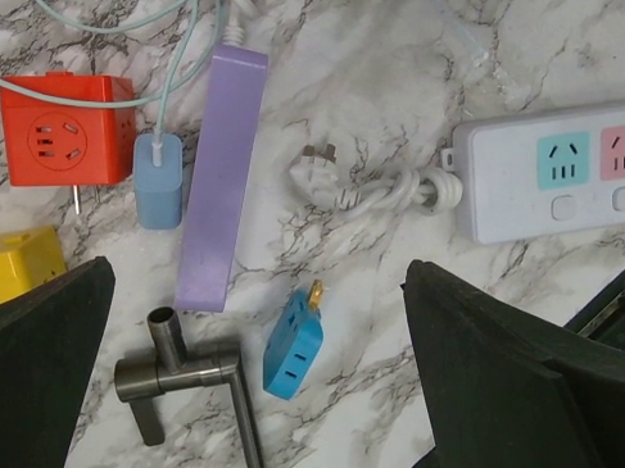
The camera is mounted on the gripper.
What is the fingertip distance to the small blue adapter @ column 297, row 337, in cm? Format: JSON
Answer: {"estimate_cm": 16.1}
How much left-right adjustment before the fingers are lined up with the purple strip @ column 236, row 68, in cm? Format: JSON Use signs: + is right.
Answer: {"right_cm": -1.8}
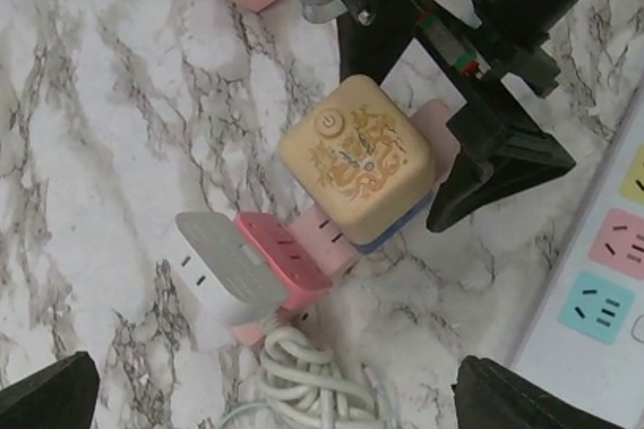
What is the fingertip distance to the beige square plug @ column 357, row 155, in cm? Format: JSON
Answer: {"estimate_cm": 16.0}
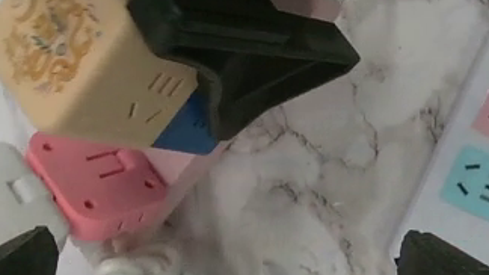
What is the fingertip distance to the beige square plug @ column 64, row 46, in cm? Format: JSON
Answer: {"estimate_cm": 10.2}
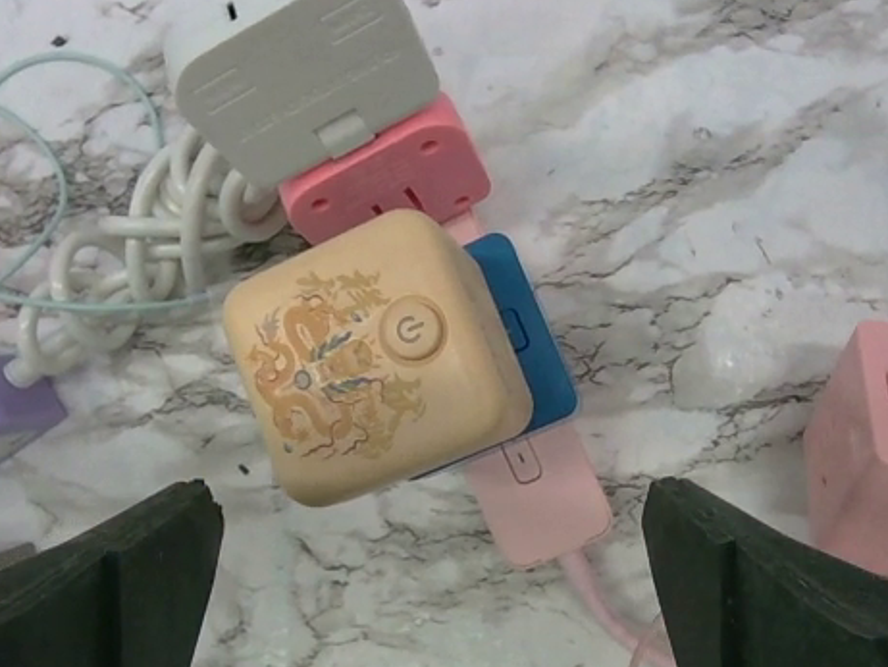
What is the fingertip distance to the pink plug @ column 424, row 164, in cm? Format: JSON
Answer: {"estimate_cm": 13.5}
